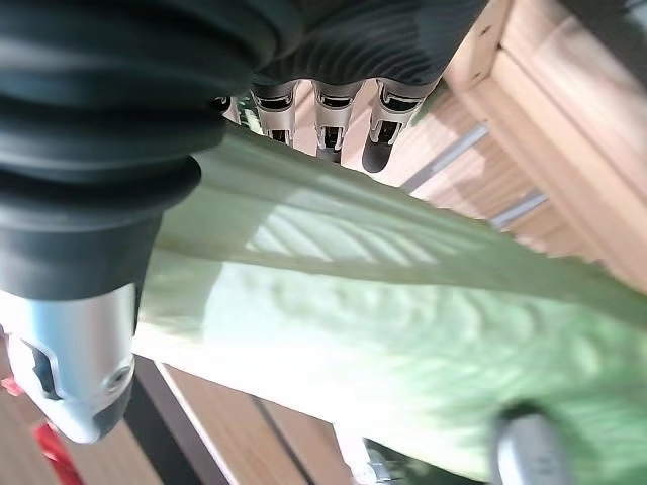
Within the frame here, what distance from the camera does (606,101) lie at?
0.20 m

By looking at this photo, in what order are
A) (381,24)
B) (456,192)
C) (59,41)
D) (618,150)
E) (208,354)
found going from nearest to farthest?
1. (59,41)
2. (381,24)
3. (208,354)
4. (618,150)
5. (456,192)

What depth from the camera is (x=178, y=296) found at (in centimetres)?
9.1

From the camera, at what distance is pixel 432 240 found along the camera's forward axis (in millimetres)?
101

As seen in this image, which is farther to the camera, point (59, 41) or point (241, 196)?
point (241, 196)

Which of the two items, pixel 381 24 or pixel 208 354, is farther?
pixel 208 354

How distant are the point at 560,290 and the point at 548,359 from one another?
0.02 metres

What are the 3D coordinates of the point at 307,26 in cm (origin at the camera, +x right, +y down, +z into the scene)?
(0.0, -4.4, 6.2)

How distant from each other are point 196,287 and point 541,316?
0.370ft

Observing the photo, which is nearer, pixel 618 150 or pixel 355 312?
pixel 355 312

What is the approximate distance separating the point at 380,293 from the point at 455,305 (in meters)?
0.03

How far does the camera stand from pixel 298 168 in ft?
0.30

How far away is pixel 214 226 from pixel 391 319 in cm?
6.0

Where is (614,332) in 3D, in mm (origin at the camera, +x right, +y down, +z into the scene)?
(101, 25, 107)

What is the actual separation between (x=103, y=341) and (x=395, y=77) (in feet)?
0.34

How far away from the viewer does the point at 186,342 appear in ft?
0.31

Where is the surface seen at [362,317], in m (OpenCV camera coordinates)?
(0.017, 0.019, 0.101)

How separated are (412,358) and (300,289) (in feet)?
0.14

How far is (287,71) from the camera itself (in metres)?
0.08

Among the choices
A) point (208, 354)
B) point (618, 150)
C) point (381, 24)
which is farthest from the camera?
point (618, 150)

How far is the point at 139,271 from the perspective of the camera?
6.8 centimetres

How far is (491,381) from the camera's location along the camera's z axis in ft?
0.35

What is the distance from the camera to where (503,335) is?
10.9 cm
